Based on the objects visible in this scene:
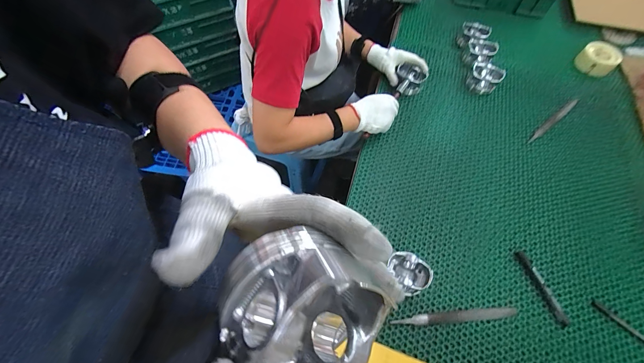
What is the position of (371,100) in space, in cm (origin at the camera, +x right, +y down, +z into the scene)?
(11.5, -18.6, 65.4)

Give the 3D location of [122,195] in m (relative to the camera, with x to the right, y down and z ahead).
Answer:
(-0.129, 0.009, 0.184)

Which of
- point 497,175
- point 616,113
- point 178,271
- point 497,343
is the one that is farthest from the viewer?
point 616,113

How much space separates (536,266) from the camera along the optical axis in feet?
1.87

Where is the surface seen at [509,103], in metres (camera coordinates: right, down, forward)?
(0.517, -0.216, 0.781)

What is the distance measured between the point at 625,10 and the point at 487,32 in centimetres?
88.1

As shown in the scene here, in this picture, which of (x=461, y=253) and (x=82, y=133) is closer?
(x=82, y=133)

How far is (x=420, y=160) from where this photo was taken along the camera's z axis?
691 mm

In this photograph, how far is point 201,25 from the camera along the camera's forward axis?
3.694ft

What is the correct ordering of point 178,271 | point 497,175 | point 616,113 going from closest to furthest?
1. point 178,271
2. point 497,175
3. point 616,113

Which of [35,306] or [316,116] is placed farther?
[316,116]

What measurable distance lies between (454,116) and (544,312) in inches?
18.55

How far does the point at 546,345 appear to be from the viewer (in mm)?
510

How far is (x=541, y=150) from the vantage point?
69.7 cm

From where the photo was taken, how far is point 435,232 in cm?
60.4

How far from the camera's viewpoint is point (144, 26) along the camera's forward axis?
27.5cm

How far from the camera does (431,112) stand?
750 millimetres

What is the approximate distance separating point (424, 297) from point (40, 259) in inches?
22.00

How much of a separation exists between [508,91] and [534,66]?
0.15 m

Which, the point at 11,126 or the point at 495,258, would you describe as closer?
the point at 11,126

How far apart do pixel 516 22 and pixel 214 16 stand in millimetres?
1083

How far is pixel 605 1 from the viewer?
116.2 cm

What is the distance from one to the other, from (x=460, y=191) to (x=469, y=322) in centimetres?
27.1
